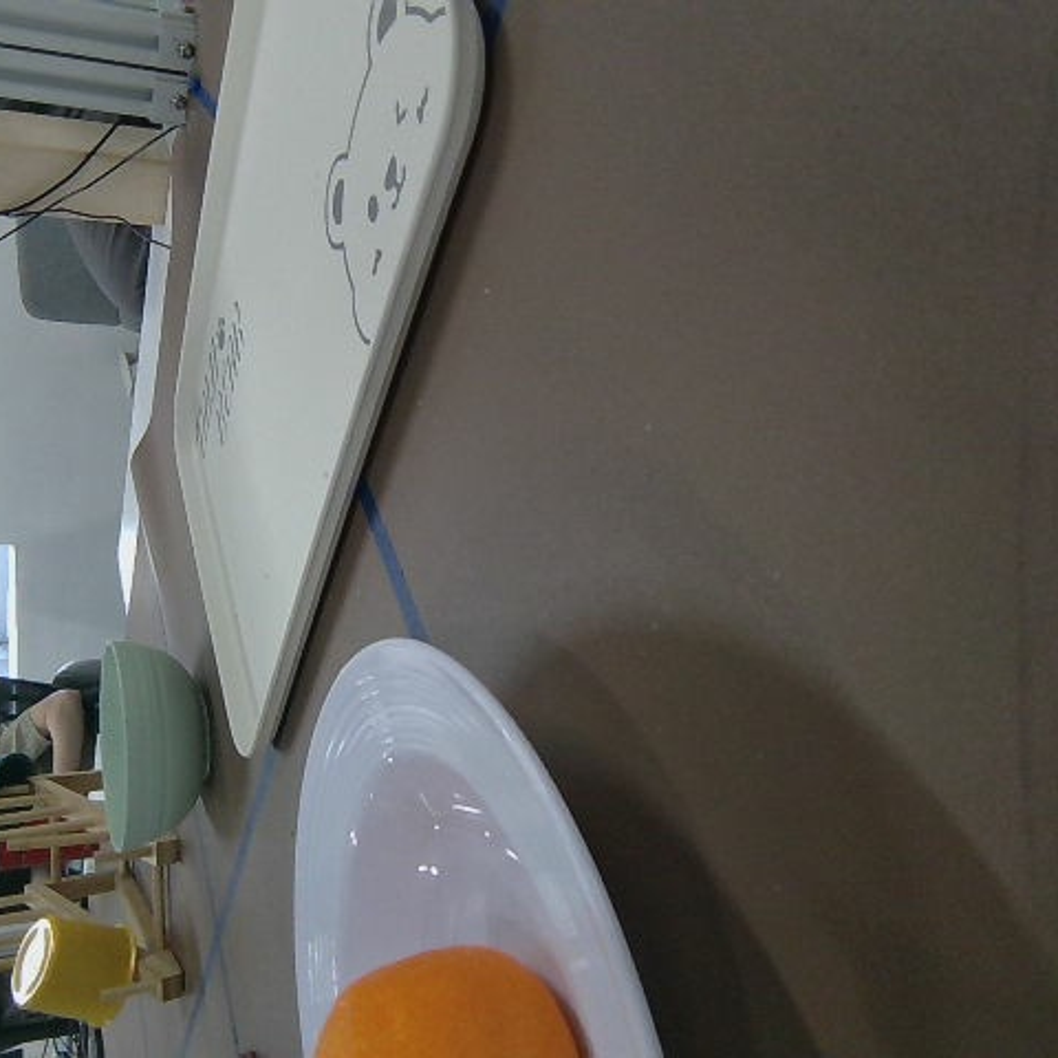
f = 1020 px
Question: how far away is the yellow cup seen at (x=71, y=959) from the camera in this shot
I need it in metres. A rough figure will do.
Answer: ~0.75 metres

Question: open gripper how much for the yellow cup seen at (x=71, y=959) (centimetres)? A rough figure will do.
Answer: ~9 centimetres

